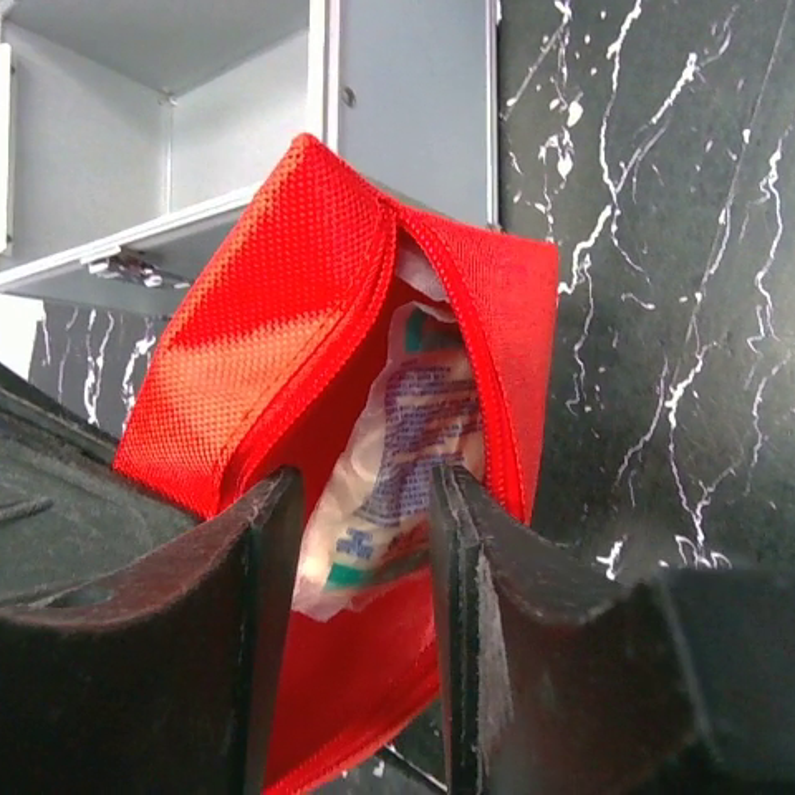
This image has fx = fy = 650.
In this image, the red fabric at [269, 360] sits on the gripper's left.
